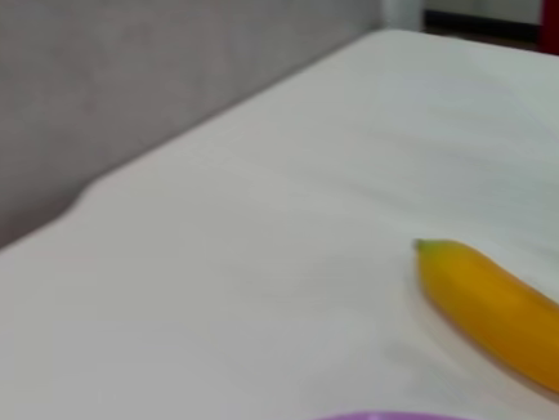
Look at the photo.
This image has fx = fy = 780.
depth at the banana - 15.8 inches
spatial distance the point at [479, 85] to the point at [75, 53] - 13.8 inches
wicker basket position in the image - wicker basket not visible
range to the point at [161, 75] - 26.1 inches
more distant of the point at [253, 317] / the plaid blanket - not in frame
